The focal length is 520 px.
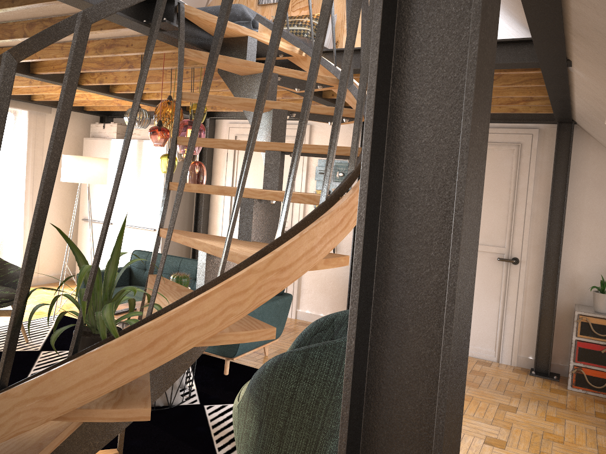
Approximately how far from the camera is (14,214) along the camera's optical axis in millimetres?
6478

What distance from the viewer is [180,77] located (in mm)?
2631

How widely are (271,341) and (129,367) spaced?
326cm

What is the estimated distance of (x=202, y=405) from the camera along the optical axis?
3.67 m

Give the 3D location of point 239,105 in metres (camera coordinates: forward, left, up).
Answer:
(2.68, 0.32, 0.51)

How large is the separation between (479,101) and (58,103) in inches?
51.8

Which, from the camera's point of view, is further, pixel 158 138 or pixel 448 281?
pixel 158 138

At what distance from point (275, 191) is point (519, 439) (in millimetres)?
2626

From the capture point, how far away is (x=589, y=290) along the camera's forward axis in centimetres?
481

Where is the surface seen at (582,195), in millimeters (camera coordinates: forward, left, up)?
(4838, -2580, 87)

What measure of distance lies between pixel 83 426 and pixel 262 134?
1.64 metres

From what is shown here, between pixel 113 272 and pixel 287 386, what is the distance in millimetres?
1054

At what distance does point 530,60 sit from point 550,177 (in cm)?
244

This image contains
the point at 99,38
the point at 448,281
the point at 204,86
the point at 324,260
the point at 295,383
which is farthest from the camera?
the point at 99,38

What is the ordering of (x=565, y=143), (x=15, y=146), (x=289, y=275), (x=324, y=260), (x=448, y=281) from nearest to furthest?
1. (x=448, y=281)
2. (x=289, y=275)
3. (x=324, y=260)
4. (x=565, y=143)
5. (x=15, y=146)

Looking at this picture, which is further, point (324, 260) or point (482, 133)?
point (324, 260)

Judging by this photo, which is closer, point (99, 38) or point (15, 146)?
point (99, 38)

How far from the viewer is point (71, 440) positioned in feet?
6.70

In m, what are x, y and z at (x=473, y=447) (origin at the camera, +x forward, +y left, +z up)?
(3.38, -1.10, -1.56)

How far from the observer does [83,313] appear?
5.14 feet

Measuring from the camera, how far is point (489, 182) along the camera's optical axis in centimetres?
521

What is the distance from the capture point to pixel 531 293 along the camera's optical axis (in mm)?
5038

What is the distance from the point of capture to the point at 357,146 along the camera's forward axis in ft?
7.12
